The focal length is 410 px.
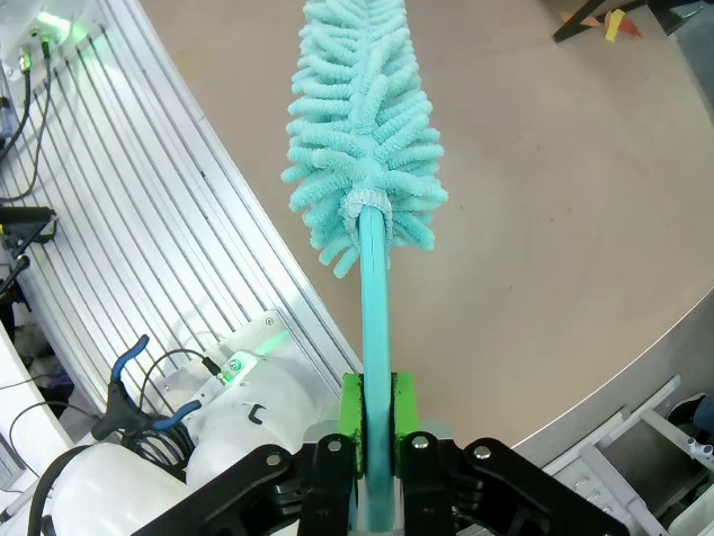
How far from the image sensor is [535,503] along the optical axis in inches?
2.92

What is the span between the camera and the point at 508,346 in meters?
0.427

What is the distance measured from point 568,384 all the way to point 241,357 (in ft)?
1.452

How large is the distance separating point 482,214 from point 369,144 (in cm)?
28.7

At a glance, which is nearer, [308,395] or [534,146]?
[534,146]

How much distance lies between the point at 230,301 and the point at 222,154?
0.210 m

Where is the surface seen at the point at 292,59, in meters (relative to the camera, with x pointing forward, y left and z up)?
(0.409, 0.070, 0.230)

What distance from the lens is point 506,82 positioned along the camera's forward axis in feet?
1.282

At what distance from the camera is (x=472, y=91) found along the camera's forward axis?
39.7cm

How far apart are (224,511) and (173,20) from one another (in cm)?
53.4

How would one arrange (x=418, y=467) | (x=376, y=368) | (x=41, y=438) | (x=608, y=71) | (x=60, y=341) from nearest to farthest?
(x=418, y=467), (x=376, y=368), (x=608, y=71), (x=41, y=438), (x=60, y=341)

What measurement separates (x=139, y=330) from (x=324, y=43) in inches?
22.04

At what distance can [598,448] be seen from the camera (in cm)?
120.2

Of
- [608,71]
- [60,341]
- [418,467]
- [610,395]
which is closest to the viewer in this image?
[418,467]

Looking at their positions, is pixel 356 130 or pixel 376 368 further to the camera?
pixel 356 130

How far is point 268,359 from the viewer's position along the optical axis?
0.566 m

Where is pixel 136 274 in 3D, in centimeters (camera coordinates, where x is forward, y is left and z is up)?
(56.9, 33.7, -0.8)

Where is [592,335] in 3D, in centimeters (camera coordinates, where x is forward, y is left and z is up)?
(41.4, -27.1, -7.5)

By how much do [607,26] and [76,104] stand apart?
785 millimetres

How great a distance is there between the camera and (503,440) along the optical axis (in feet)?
1.447

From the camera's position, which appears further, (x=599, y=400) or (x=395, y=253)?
(x=599, y=400)

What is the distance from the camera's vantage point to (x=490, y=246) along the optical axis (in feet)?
1.363

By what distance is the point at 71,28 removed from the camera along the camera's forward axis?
49.8cm
